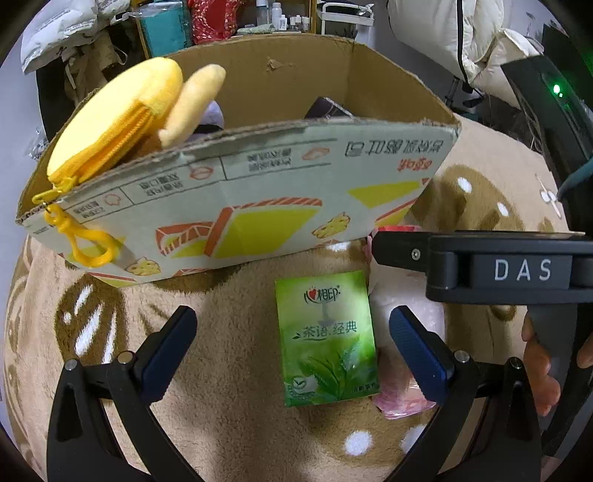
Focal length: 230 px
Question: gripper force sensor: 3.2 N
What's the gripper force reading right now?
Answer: 3.2 N

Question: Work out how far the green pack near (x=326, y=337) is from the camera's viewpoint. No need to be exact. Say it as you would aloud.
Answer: One hundred thirteen millimetres.

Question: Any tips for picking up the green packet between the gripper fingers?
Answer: Close the fingers gently on its side edges so the soft packet doesn't get crushed.

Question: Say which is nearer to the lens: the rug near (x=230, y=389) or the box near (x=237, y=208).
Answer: The box.

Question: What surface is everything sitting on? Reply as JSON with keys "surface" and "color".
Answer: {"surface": "fuzzy patterned blanket or rug", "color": "beige and brown"}

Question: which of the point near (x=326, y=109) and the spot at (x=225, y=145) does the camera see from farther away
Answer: The point near (x=326, y=109).

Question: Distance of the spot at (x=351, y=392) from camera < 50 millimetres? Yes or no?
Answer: No.

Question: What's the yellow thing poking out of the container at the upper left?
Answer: It's a soft yellow toy, shaped like a banana, with a yellow clip attached.

